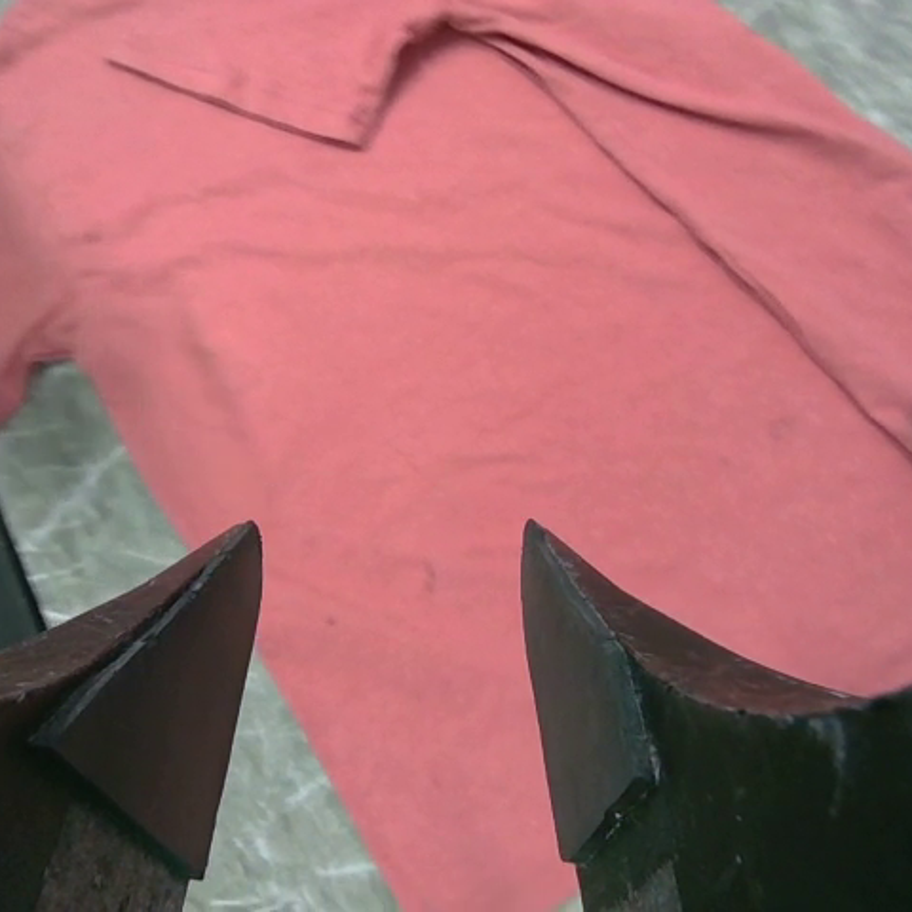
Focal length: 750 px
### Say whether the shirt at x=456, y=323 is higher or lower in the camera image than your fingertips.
Higher

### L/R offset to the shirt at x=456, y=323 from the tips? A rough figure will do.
Right by 1 in

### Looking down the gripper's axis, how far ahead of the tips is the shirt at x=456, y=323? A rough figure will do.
Roughly 8 in

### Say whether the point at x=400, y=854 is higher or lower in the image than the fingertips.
Lower

